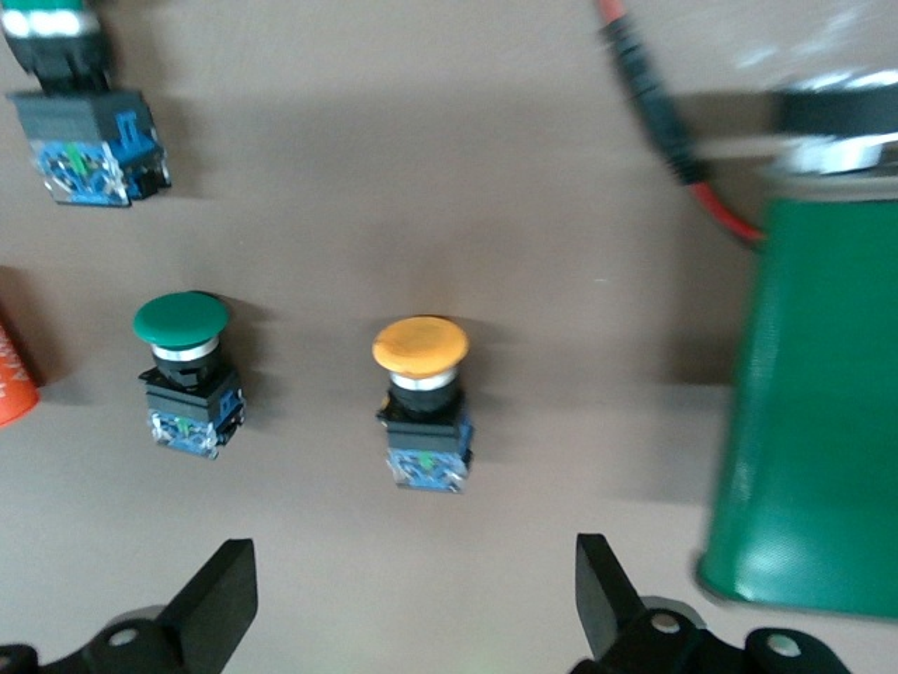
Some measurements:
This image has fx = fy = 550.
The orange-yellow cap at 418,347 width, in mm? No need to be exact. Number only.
40

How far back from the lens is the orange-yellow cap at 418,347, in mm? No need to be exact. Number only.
225

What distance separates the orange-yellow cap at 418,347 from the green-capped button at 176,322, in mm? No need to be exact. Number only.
111

